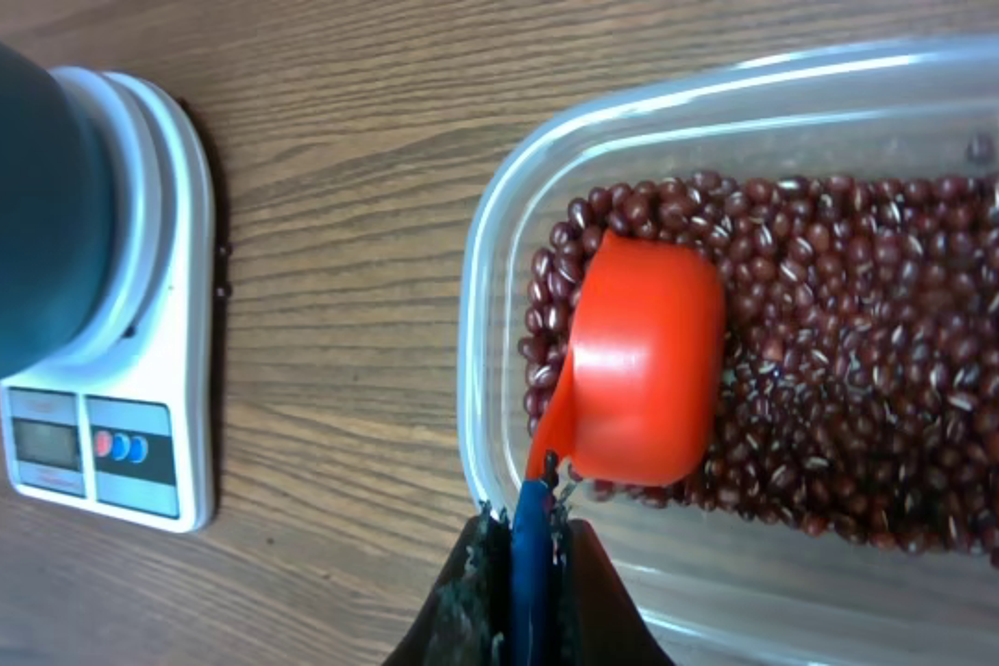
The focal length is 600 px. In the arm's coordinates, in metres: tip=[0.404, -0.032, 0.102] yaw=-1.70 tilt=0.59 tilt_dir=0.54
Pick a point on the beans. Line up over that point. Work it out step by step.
Beans: pixel (924, 372)
Where the gripper would land: (634, 481)
Gap right in the image ≈ 0.064 m
Gap up in the image ≈ 0.026 m
Image right, in the arm's axes = (cos(yaw), sin(yaw)) = (cos(-1.70), sin(-1.70)) = (-0.129, -0.992)
Image up, in the arm's axes = (-sin(yaw), cos(yaw)) = (0.992, -0.129)
Move = gap right × image right + gap up × image up = 0.064 × (-0.129, -0.992) + 0.026 × (0.992, -0.129) = (0.018, -0.067) m
Target = tip + move = (0.404, -0.032) + (0.018, -0.067) = (0.422, -0.099) m
Length of the move = √(0.018² + (-0.067)²) = 0.069 m
Lined up already (within 0.02 m)? 0.069 ≥ 0.02, so no
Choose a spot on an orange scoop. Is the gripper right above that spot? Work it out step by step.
Orange scoop: pixel (644, 361)
Where the gripper would land: (634, 481)
Gap right in the image ≈ 0.003 m
Gap up in the image ≈ 0.029 m
Image right, in the arm's axes = (cos(yaw), sin(yaw)) = (cos(-1.70), sin(-1.70)) = (-0.129, -0.992)
Image up, in the arm's axes = (-sin(yaw), cos(yaw)) = (0.992, -0.129)
Move = gap right × image right + gap up × image up = 0.003 × (-0.129, -0.992) + 0.029 × (0.992, -0.129) = (0.028, -0.007) m
Target = tip + move = (0.404, -0.032) + (0.028, -0.007) = (0.432, -0.039) m
Length of the move = √(0.028² + (-0.007)²) = 0.029 m
Lined up (within 0.02 m)? 0.029 ≥ 0.02, so no
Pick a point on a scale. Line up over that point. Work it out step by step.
Scale: pixel (148, 278)
Where the gripper would land: (634, 481)
Gap right in the image ≈ -0.230 m
Gap up in the image ≈ 0.061 m
Image right, in the arm's axes = (cos(yaw), sin(yaw)) = (cos(-1.70), sin(-1.70)) = (-0.129, -0.992)
Image up, in the arm's axes = (-sin(yaw), cos(yaw)) = (0.992, -0.129)
Move = gap right × image right + gap up × image up = -0.230 × (-0.129, -0.992) + 0.061 × (0.992, -0.129) = (0.090, 0.220) m
Target = tip + move = (0.404, -0.032) + (0.090, 0.220) = (0.494, 0.188) m
Length of the move = √(0.090² + 0.220²) = 0.238 m
Lined up already (within 0.02 m)? 0.238 ≥ 0.02, so no
